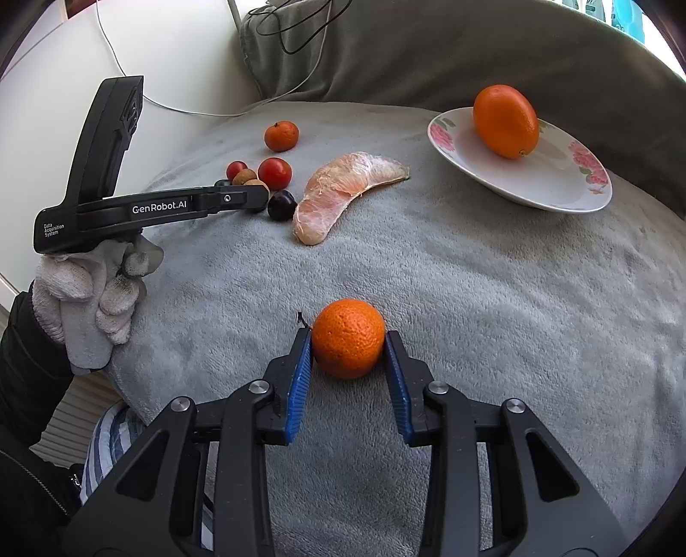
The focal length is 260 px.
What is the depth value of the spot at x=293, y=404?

Somewhere near 7.4 cm.

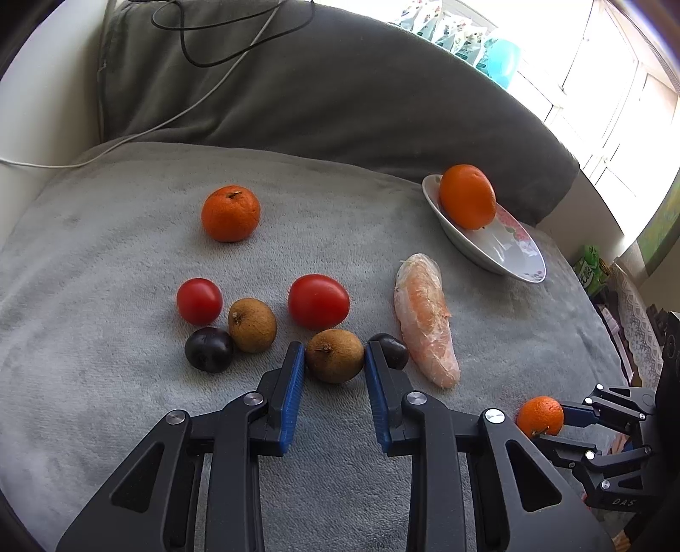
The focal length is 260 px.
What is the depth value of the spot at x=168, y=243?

Somewhere near 15.0 cm.

